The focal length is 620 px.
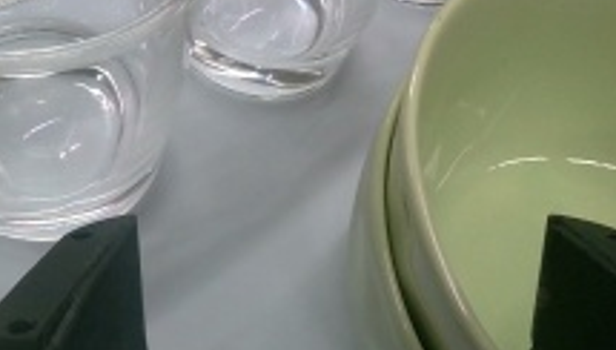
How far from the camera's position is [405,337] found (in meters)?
0.108

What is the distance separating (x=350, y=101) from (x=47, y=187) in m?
0.105

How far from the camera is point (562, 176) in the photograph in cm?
17.3

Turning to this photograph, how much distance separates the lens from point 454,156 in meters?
0.159

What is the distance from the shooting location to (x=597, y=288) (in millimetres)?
84

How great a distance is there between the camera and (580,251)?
8.8cm

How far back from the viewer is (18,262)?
0.503 feet

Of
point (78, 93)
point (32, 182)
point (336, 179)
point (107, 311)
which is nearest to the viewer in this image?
point (107, 311)

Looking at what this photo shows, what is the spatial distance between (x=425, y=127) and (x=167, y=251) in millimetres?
77

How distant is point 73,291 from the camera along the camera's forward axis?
0.246ft

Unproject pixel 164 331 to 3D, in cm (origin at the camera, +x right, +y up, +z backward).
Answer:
(-3.7, -4.1, -15.7)

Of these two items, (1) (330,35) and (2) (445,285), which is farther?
(1) (330,35)

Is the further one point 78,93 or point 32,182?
point 32,182

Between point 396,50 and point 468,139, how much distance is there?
74mm

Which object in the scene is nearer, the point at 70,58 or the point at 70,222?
the point at 70,58

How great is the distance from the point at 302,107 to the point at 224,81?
0.026m

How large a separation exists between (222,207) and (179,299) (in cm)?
3.0

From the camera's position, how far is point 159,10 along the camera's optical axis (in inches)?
3.85

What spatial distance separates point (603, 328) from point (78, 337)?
6.8 centimetres

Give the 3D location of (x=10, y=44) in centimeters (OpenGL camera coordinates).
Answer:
(-8.8, 3.8, -18.0)

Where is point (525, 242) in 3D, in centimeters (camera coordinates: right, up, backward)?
(5.8, -1.8, -16.8)

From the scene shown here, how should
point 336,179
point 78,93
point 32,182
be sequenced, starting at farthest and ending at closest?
1. point 336,179
2. point 32,182
3. point 78,93

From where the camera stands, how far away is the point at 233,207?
179mm
